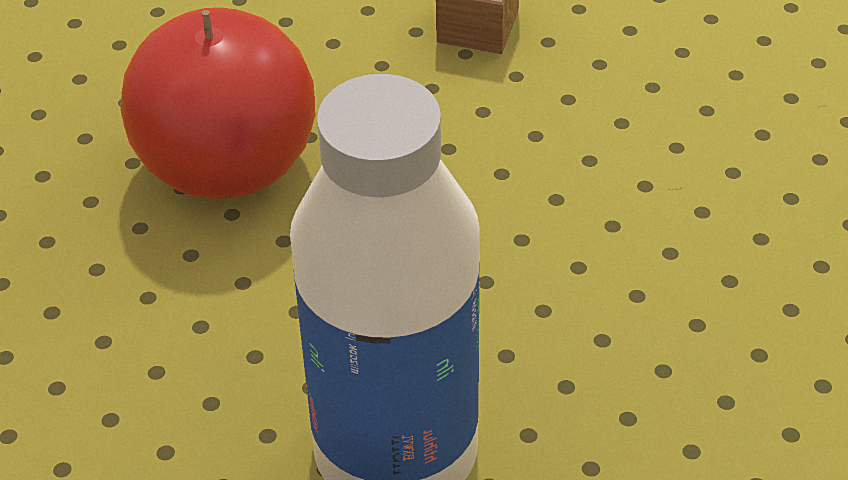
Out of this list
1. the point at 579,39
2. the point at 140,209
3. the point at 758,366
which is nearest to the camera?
the point at 758,366

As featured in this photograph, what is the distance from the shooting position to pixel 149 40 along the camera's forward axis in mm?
585

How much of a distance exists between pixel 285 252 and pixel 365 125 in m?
0.162

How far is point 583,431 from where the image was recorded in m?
0.543

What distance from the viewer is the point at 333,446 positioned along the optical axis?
511 millimetres

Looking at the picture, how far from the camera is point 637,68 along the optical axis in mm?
648

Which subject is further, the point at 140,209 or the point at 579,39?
the point at 579,39

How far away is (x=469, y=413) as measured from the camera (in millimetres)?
511

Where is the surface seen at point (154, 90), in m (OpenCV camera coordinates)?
(-0.085, -0.047, 0.572)

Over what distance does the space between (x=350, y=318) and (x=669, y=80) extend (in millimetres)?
225

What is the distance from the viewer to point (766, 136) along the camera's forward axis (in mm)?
624

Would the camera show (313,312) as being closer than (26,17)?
Yes

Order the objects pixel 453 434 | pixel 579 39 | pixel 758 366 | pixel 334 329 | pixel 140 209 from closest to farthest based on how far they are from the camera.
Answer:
pixel 334 329, pixel 453 434, pixel 758 366, pixel 140 209, pixel 579 39

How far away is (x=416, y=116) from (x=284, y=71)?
0.148 m

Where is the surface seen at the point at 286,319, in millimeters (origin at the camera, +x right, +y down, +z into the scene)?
(-44, 25, 574)

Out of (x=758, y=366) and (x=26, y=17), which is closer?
(x=758, y=366)

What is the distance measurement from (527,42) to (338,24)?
70 mm

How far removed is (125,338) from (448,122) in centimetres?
14.0

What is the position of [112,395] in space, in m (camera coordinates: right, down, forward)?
(-0.096, 0.048, 0.555)

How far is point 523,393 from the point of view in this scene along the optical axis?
1.814ft

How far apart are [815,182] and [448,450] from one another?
0.178 metres

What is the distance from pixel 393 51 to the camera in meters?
0.657

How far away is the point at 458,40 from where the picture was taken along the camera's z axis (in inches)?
25.78
